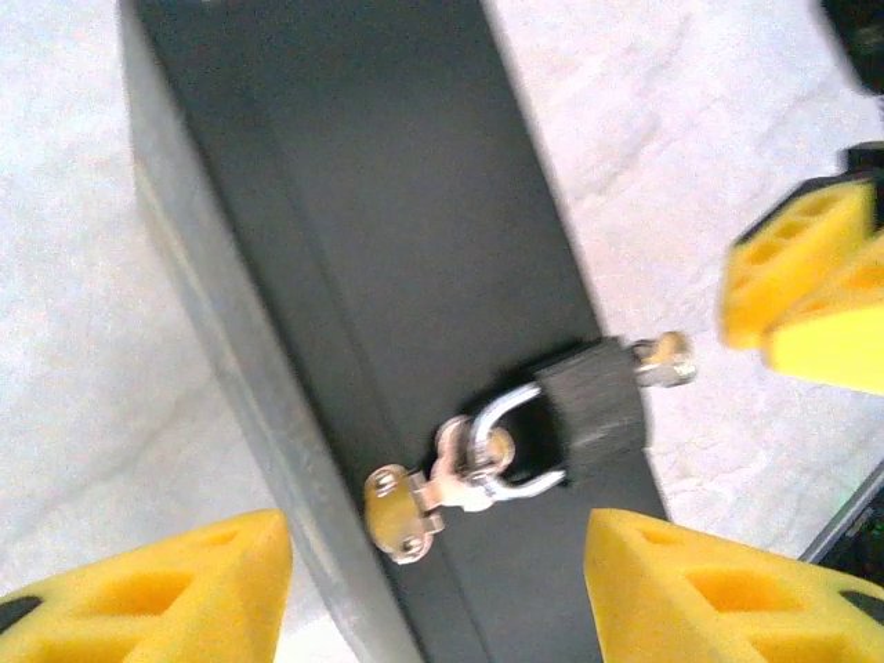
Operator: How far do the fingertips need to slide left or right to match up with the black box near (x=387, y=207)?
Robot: 1.1 cm left to line up with the black box near (x=387, y=207).
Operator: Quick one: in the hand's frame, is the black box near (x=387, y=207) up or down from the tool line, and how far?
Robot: The up/down move of the end effector in its own frame that lines it up with the black box near (x=387, y=207) is 4.4 cm up.
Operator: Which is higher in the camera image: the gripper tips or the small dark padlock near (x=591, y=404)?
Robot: In the camera image, the small dark padlock near (x=591, y=404) appears higher than the gripper tips.
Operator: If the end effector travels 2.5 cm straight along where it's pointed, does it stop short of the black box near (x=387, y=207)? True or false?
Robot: true
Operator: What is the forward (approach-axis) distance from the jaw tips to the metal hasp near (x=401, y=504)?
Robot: Estimated 2.2 cm.
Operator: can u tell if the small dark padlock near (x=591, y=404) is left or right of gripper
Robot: Right.
